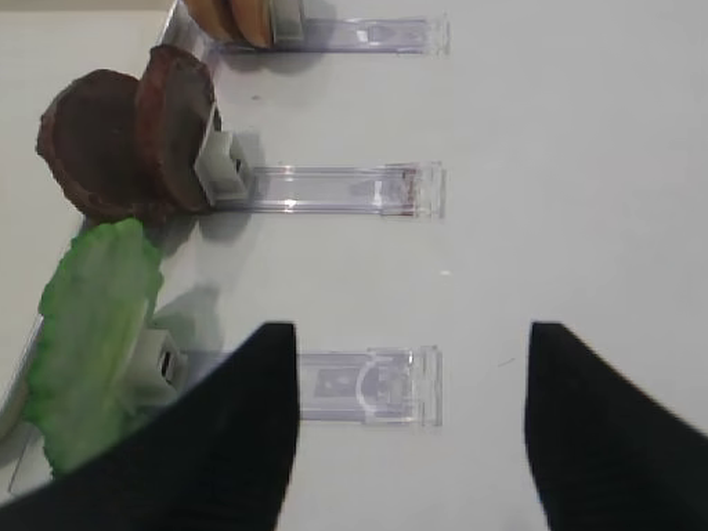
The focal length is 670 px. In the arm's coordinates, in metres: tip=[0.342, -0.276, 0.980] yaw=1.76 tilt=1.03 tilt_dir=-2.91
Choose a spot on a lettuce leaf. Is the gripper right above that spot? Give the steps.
Lettuce leaf: at (98, 332)
Spot straight below the gripper: below the picture
Offset right in the picture: about -0.134 m
Offset up in the picture: about 0.080 m
Picture right, in the arm's axes = (cos(yaw), sin(yaw)) = (cos(1.76), sin(1.76)) = (-0.188, 0.982)
Picture up, in the arm's axes = (-sin(yaw), cos(yaw)) = (-0.982, -0.188)
Move = offset right * picture right + offset up * picture up = -0.134 * (-0.188, 0.982) + 0.080 * (-0.982, -0.188) = (-0.053, -0.147) m
Goal = tip + move = (0.342, -0.276) + (-0.053, -0.147) = (0.289, -0.423) m
Length of the move = sqrt((-0.053)^2 + (-0.147)^2) = 0.156 m
Lined up (within 0.02 m)? 0.156 >= 0.02, so no
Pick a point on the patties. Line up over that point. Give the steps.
Patties: at (120, 145)
Spot straight below the gripper: below the picture
Offset right in the picture: about -0.167 m
Offset up in the picture: about 0.206 m
Picture right, in the arm's axes = (cos(yaw), sin(yaw)) = (cos(1.76), sin(1.76)) = (-0.188, 0.982)
Picture up, in the arm's axes = (-sin(yaw), cos(yaw)) = (-0.982, -0.188)
Move = offset right * picture right + offset up * picture up = -0.167 * (-0.188, 0.982) + 0.206 * (-0.982, -0.188) = (-0.171, -0.203) m
Goal = tip + move = (0.342, -0.276) + (-0.171, -0.203) = (0.171, -0.479) m
Length of the move = sqrt((-0.171)^2 + (-0.203)^2) = 0.265 m
Lined up before moving (within 0.02 m)? 0.265 >= 0.02, so no
